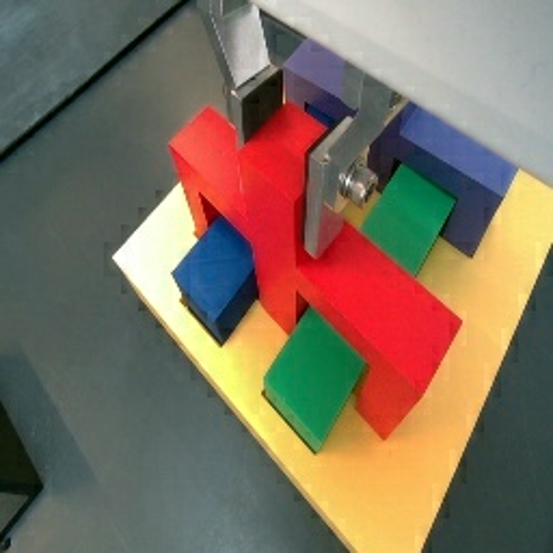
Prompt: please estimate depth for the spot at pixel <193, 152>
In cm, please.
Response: 18.9 cm

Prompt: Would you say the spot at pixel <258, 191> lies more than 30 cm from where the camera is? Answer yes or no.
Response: No

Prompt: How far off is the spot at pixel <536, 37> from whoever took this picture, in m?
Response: 0.053 m

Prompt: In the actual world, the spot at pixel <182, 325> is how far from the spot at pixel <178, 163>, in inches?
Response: 3.0 in

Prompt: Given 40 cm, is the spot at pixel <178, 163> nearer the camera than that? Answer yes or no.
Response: Yes

